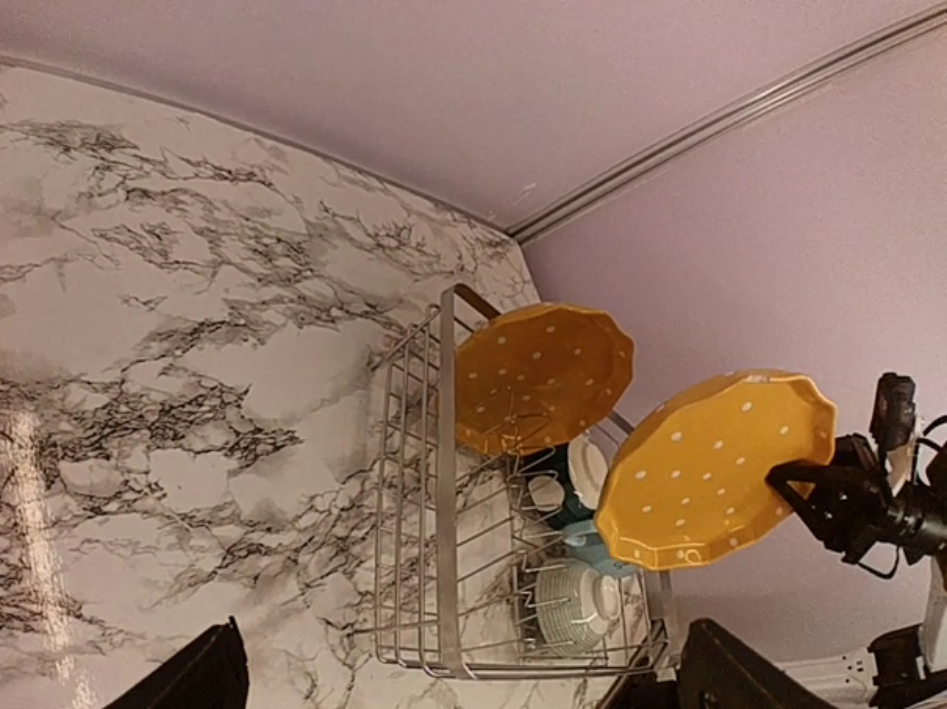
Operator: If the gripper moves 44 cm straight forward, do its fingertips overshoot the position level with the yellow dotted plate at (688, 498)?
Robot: yes
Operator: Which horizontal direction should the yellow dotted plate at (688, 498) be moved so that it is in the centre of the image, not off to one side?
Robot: left
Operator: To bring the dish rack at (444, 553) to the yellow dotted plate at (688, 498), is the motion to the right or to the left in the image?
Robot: right
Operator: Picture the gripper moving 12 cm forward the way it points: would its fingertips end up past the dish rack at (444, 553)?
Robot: no
